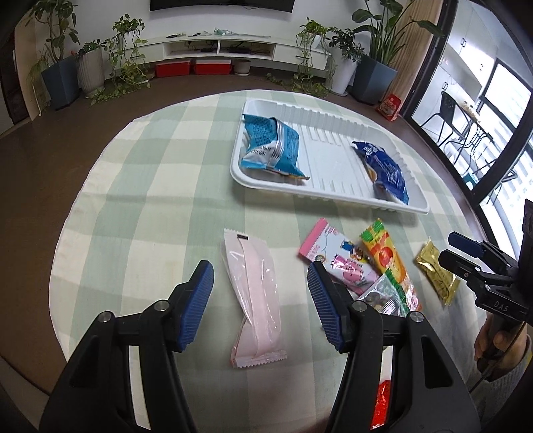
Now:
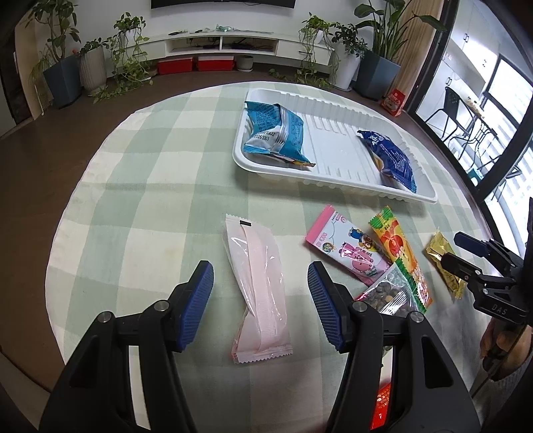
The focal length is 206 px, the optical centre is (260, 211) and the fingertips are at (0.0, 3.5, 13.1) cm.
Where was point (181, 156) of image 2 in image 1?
[179, 168]
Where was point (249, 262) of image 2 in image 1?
[246, 275]
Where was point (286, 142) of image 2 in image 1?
[282, 157]
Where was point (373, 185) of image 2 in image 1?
[366, 197]
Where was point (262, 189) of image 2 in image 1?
[258, 202]
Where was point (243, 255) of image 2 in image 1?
[240, 268]
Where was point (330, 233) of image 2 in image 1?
[323, 246]
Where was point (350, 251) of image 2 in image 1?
[341, 263]
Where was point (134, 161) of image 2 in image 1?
[134, 172]
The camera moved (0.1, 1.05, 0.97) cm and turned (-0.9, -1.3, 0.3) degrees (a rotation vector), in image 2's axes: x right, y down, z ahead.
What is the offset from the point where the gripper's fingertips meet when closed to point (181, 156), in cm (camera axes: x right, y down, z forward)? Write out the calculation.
In image 1: (179, 168)
Lens distortion: small
Without the rotation = (179, 168) rotated by (0.9, 1.3, -0.3) degrees = (184, 165)
Parallax in y = 165 - 156 = 9 px, too small to triangulate
Depth by eye: about 23.5 cm
Right of the camera: about -9.9 cm
Down from the camera: about -6.8 cm
From the fingertips = (right, down, depth) - fingertips = (-9.9, -6.8, 23.5) - (0.0, 3.5, 13.1) = (-9.9, -10.3, 10.4) cm
Between the fingers? no
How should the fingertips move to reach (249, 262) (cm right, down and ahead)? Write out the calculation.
In image 1: (246, 275)
Lens distortion: small
Without the rotation = (246, 275) rotated by (0.9, 1.3, -0.3) degrees = (251, 271)
Parallax in y = 271 - 262 = 9 px, too small to triangulate
Depth by eye: about 14.5 cm
Right of the camera = (x - centre x) * depth / focal length = (249 - 260) * 14.5 / 206 = -0.8 cm
Down from the camera = (y - centre y) * depth / focal length = (262 - 211) * 14.5 / 206 = 3.6 cm
From the fingertips = (right, down, depth) - fingertips = (-0.8, 3.6, 14.5) - (0.0, 3.5, 13.1) = (-0.8, 0.1, 1.4) cm
Between the fingers? maybe
